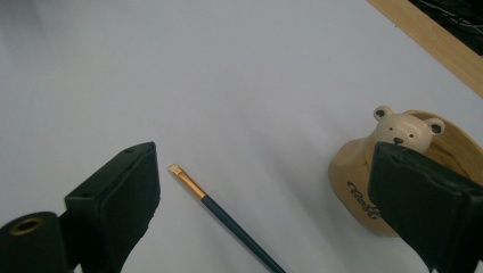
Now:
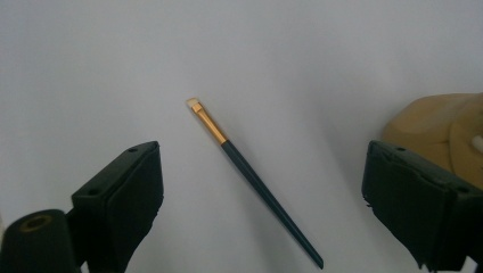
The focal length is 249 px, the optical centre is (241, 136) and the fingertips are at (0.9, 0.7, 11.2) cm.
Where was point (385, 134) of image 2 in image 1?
[329, 171]
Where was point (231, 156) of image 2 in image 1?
[211, 207]
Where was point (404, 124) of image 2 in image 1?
[340, 160]
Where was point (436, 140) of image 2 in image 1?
[360, 164]
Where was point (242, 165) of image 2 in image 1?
[221, 214]
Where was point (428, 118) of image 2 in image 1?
[353, 152]
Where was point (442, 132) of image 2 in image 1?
[361, 157]
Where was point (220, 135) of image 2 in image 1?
[199, 191]
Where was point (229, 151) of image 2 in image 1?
[208, 204]
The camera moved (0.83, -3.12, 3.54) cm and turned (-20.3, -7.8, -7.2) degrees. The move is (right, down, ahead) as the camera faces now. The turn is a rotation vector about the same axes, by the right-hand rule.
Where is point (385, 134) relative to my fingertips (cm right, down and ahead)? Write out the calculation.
Same point in image 1: (329, 171)
Lens distortion: small
Corrected for the turn = (329, 171) rotated by (20.3, 7.8, 7.2) degrees = (370, 95)
Disparity in y = 95 - 134 = -39 px
Pixels from centre = 95 - 136 = -41 px
Depth = (focal length × move down - pixels from centre × move ahead) / disparity = (249 × (-3.12) - (-41) × 3.54) / (-39) = (-776.88 - (-145.14)) / (-39) = -631.74 / (-39) = 16.2 cm
Right of the camera = (x - centre x) × depth / focal length = (385 - 241) × 16.2 / 249 = 9.4 cm
Down from the camera = (y - centre y) × depth / focal length = (134 - 136) × 16.2 / 249 = -0.1 cm
From the fingertips = (right, down, depth) - fingertips = (9.4, -0.1, 16.2) - (0.9, 0.7, 11.2) = (8.5, -0.8, 5.0) cm
Would the fingertips close on that exact spot? no
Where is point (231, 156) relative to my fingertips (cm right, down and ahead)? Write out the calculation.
Same point in image 1: (211, 207)
Lens distortion: small
Corrected for the turn = (211, 207) rotated by (20.3, 7.8, 7.2) degrees = (243, 115)
Disparity in y = 115 - 156 = -41 px
Pixels from centre = 115 - 136 = -21 px
Depth = (focal length × move down - pixels from centre × move ahead) / disparity = (249 × (-3.12) - (-21) × 3.54) / (-41) = (-776.88 - (-74.34)) / (-41) = -702.54 / (-41) = 17.1 cm
Right of the camera = (x - centre x) × depth / focal length = (231 - 241) × 17.1 / 249 = -0.7 cm
Down from the camera = (y - centre y) × depth / focal length = (156 - 136) × 17.1 / 249 = 1.4 cm
From the fingertips = (right, down, depth) - fingertips = (-0.7, 1.4, 17.1) - (0.9, 0.7, 11.2) = (-1.6, 0.7, 5.9) cm
Would the fingertips close on that exact spot? no
